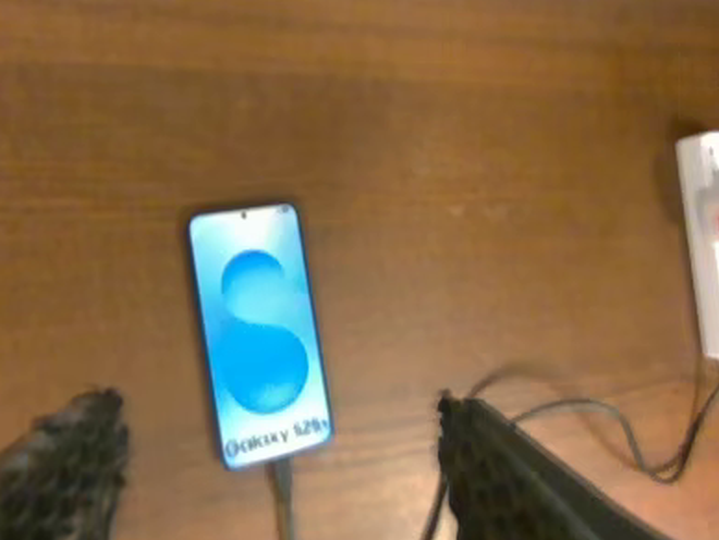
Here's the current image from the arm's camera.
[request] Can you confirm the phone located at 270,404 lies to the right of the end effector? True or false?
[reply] false
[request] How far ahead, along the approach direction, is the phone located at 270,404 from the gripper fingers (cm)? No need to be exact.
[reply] 22
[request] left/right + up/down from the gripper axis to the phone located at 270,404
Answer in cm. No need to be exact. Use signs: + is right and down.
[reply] (-2, 20)
